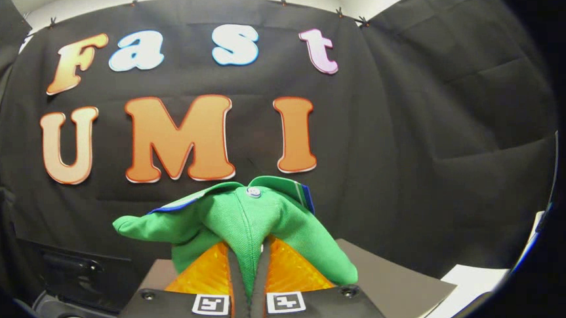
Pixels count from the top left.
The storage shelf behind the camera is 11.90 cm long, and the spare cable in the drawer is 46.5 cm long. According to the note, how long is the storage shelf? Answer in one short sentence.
The storage shelf is 11.90 cm long.

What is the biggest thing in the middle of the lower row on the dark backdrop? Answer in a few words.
An orange letter M

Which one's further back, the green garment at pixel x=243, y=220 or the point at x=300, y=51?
The point at x=300, y=51.

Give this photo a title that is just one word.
Grasp

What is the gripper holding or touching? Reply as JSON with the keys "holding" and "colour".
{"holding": "a piece of fabric with a snap button", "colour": "green"}

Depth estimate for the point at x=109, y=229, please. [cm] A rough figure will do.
Approx. 54 centimeters.

